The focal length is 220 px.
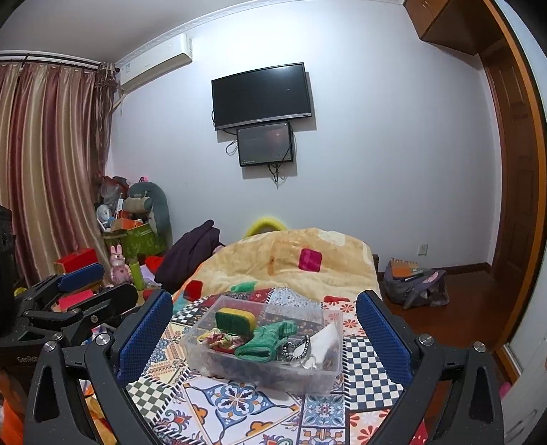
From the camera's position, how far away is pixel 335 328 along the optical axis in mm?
321

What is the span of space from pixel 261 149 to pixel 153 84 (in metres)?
1.35

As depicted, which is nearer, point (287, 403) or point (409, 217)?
point (287, 403)

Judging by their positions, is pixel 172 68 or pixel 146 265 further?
pixel 172 68

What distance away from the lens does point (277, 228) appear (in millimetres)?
1672

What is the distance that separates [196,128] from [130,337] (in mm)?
1865

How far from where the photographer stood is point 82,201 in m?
1.39

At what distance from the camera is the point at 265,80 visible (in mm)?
1366

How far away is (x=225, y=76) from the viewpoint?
1410mm

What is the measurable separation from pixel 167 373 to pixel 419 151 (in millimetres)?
1832

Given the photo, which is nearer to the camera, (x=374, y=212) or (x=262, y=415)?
(x=262, y=415)

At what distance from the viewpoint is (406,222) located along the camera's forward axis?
4.867 ft

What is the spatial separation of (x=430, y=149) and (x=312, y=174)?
0.96 meters

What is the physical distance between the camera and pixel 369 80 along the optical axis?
1.28 metres

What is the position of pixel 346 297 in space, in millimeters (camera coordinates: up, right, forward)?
(-235, 233, 646)

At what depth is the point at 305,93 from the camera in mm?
1345

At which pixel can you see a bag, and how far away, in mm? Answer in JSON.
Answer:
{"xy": [416, 284], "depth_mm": 1162}

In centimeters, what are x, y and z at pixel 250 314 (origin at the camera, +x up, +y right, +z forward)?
(-14.6, -3.6, 33.2)

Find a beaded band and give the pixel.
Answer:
(298, 347)
